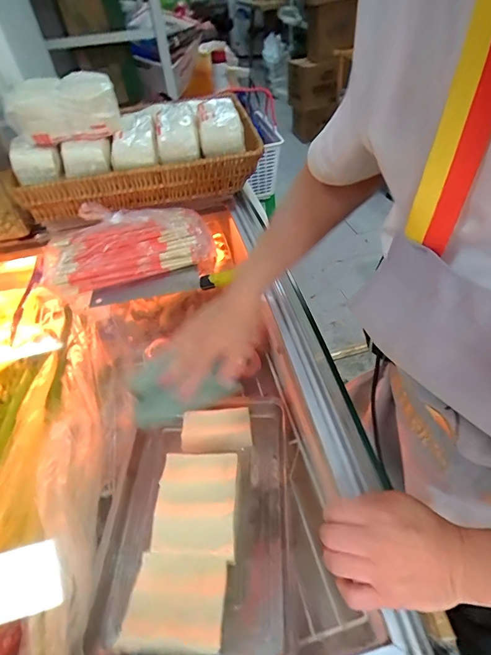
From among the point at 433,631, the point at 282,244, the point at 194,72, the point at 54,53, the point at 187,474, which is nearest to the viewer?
the point at 433,631

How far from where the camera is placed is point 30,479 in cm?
54.7

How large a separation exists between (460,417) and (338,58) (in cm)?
219.7

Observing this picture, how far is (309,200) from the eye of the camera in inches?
16.37

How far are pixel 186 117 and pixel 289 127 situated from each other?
2120 millimetres

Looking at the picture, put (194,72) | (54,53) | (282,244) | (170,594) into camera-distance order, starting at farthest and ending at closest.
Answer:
(194,72) > (54,53) > (170,594) > (282,244)

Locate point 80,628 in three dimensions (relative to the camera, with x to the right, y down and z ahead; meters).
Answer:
(-0.212, 0.386, 0.473)

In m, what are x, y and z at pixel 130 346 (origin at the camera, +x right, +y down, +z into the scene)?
(-0.263, 0.043, 0.844)

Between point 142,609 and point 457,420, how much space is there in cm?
44.7

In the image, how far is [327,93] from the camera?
2207mm

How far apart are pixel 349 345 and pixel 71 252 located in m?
1.132

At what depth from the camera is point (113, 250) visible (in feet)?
1.929

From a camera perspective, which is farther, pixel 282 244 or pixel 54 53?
pixel 54 53

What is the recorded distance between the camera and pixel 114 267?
0.575m

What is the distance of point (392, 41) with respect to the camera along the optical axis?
0.205 metres

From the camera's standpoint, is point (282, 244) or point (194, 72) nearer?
point (282, 244)

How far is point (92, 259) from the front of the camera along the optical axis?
0.578 metres

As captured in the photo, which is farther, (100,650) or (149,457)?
(149,457)

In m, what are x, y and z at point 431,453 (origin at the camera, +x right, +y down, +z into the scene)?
(0.188, 0.127, 0.373)

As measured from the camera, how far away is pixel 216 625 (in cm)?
45.2

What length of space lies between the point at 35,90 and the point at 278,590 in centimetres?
77.2

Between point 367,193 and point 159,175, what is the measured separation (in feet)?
1.147

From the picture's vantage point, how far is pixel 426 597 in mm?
279
